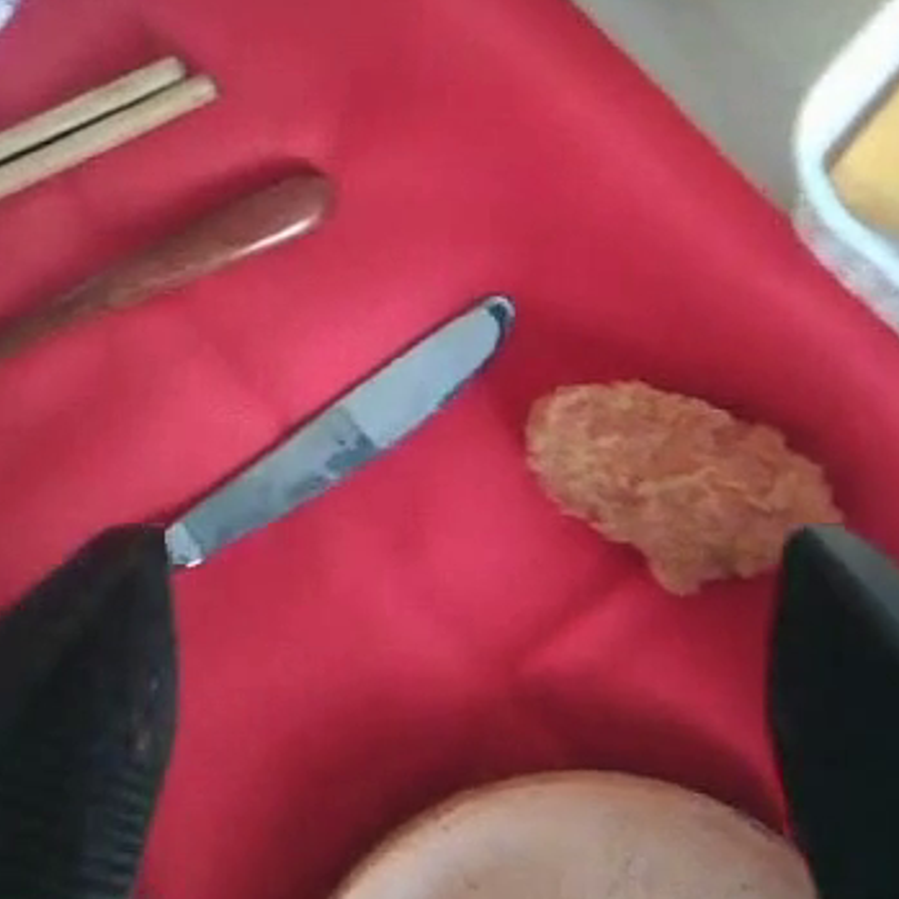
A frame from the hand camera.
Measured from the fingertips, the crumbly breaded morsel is 6 inches away.
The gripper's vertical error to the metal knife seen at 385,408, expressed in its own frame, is 3 inches down.
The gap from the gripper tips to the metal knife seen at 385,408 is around 8 inches.
